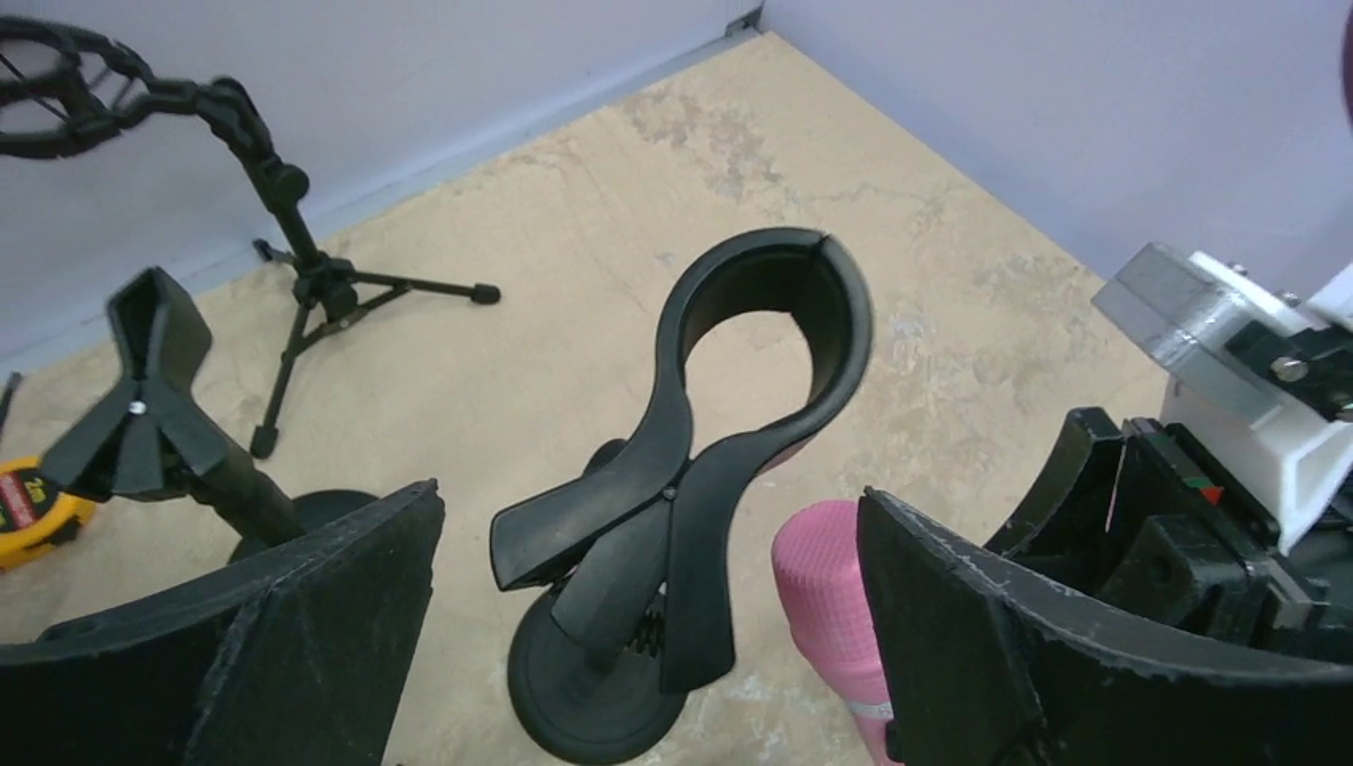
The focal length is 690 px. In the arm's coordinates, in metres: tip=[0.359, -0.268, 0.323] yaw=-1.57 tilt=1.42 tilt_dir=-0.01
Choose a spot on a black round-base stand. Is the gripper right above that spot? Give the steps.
Black round-base stand: at (594, 709)
Spot straight below the gripper: (650, 501)
Gap right in the image ≈ -0.005 m
Gap up in the image ≈ -0.001 m
Image right, in the arm's axes = (cos(yaw), sin(yaw)) = (cos(-1.57), sin(-1.57)) = (0.001, -1.000)
Image up, in the arm's axes = (-sin(yaw), cos(yaw)) = (1.000, 0.001)
Move = gap right * image right + gap up * image up = -0.005 * (0.001, -1.000) + (-0.001) * (1.000, 0.001) = (-0.001, 0.005) m
Target = tip + move = (0.359, -0.268) + (-0.001, 0.005) = (0.358, -0.263) m
Length of the move = sqrt((-0.001)^2 + 0.005^2) = 0.005 m
Lined up (within 0.02 m)? 0.005 < 0.02, so yes
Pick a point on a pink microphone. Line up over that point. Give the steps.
Pink microphone: at (814, 559)
Spot straight below the gripper: (650, 501)
Gap right in the image ≈ 0.054 m
Gap up in the image ≈ 0.009 m (as if seen from straight overhead; perspective puts the point's pixel below the landing spot)
Image right, in the arm's axes = (cos(yaw), sin(yaw)) = (cos(-1.57), sin(-1.57)) = (0.001, -1.000)
Image up, in the arm's axes = (-sin(yaw), cos(yaw)) = (1.000, 0.001)
Move = gap right * image right + gap up * image up = 0.054 * (0.001, -1.000) + 0.009 * (1.000, 0.001) = (0.009, -0.054) m
Target = tip + move = (0.359, -0.268) + (0.009, -0.054) = (0.368, -0.322) m
Length of the move = sqrt(0.009^2 + (-0.054)^2) = 0.055 m
Already lined up (within 0.02 m)? 0.055 >= 0.02, so no
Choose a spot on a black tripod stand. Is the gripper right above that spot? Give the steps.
Black tripod stand: at (96, 118)
Spot straight below the gripper: (650, 501)
Gap right in the image ≈ -0.264 m
Gap up in the image ≈ 0.222 m
Image right, in the arm's axes = (cos(yaw), sin(yaw)) = (cos(-1.57), sin(-1.57)) = (0.001, -1.000)
Image up, in the arm's axes = (-sin(yaw), cos(yaw)) = (1.000, 0.001)
Move = gap right * image right + gap up * image up = -0.264 * (0.001, -1.000) + 0.222 * (1.000, 0.001) = (0.222, 0.264) m
Target = tip + move = (0.359, -0.268) + (0.222, 0.264) = (0.581, -0.004) m
Length of the move = sqrt(0.222^2 + 0.264^2) = 0.345 m
Lined up (within 0.02 m)? 0.345 >= 0.02, so no
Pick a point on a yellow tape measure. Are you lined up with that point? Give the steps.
Yellow tape measure: at (43, 517)
Spot straight below the gripper: (650, 501)
Gap right in the image ≈ -0.323 m
Gap up in the image ≈ 0.087 m (as if seen from straight overhead; perspective puts the point's pixel below the landing spot)
Image right, in the arm's axes = (cos(yaw), sin(yaw)) = (cos(-1.57), sin(-1.57)) = (0.001, -1.000)
Image up, in the arm's axes = (-sin(yaw), cos(yaw)) = (1.000, 0.001)
Move = gap right * image right + gap up * image up = -0.323 * (0.001, -1.000) + 0.087 * (1.000, 0.001) = (0.087, 0.323) m
Target = tip + move = (0.359, -0.268) + (0.087, 0.323) = (0.446, 0.055) m
Length of the move = sqrt(0.087^2 + 0.323^2) = 0.335 m
Lined up (within 0.02 m)? 0.335 >= 0.02, so no
